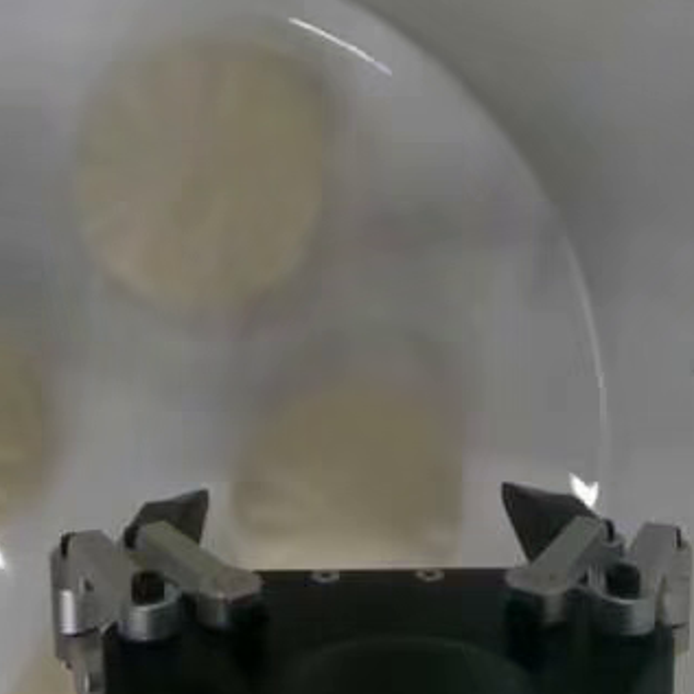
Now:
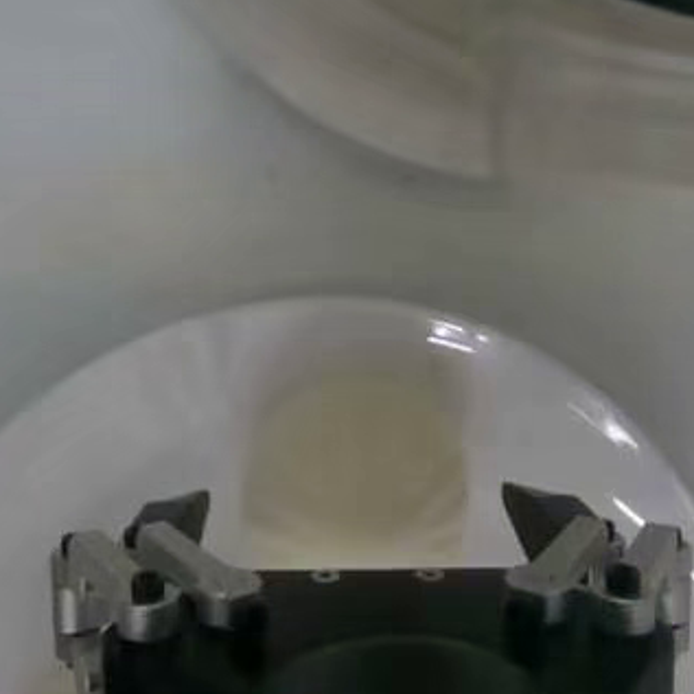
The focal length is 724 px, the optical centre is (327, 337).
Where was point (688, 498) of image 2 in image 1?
[567, 250]
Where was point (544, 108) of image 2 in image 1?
out of view
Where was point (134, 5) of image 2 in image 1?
out of view
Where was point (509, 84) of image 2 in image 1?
out of view
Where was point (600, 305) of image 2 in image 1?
[510, 47]
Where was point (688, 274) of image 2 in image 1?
[609, 35]
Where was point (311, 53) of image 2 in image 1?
out of view
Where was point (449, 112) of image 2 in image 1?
out of view
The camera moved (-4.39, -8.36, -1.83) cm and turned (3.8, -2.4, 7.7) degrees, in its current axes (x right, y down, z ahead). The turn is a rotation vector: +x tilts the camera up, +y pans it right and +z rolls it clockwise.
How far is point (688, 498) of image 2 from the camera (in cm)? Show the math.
Match in image 1: (567, 250)
Lens distortion: small
Corrected for the turn = (567, 250) rotated by (-3.8, 2.4, -7.7) degrees = (588, 264)
Disparity in y = 264 - 498 = -234 px
Pixels from centre = 264 - 337 = -73 px
Depth = (focal length * move down - pixels from centre * move ahead) / disparity = (724 * (-8.36) - (-73) * (-1.83)) / (-234) = (-6052.64 - 133.59) / (-234) = -6186.23 / (-234) = 26.4 cm
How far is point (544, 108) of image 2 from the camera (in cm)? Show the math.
Match in image 1: out of view, so can't triangulate
Depth by eye ≈ 28.2 cm
